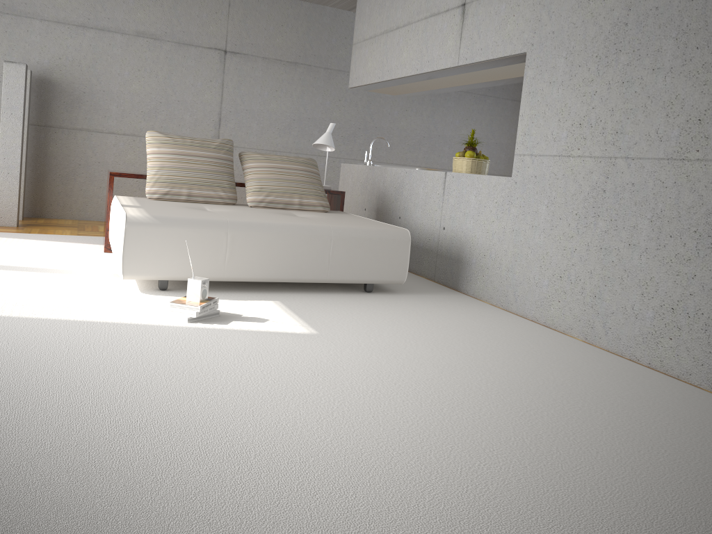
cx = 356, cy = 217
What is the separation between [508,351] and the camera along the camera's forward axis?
354cm

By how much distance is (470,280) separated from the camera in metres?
5.14

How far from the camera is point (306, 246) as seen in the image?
14.7 feet

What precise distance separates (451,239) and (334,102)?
3.89m

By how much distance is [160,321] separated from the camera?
11.3ft

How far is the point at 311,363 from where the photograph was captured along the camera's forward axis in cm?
296

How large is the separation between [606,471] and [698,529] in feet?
1.16

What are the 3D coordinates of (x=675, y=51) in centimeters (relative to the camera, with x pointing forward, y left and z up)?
(347, -181, 94)

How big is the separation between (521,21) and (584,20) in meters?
0.68

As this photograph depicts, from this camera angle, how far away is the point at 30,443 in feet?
6.32

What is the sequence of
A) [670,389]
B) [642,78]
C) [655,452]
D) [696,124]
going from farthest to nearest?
[642,78] → [696,124] → [670,389] → [655,452]

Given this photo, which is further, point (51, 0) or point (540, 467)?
point (51, 0)

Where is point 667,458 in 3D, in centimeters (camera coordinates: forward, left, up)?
(229, -116, -90)

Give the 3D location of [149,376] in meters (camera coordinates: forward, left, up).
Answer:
(2.59, 0.87, -0.67)

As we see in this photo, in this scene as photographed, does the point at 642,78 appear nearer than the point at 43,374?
No

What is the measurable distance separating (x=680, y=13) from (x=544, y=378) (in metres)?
2.18

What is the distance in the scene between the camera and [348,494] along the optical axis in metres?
1.81

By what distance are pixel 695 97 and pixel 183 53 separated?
617 centimetres

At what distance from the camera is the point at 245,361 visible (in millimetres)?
2907

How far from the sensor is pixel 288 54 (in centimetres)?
834

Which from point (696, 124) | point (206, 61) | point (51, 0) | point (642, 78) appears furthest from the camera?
point (206, 61)

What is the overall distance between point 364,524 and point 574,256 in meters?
2.87

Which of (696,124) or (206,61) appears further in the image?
(206,61)
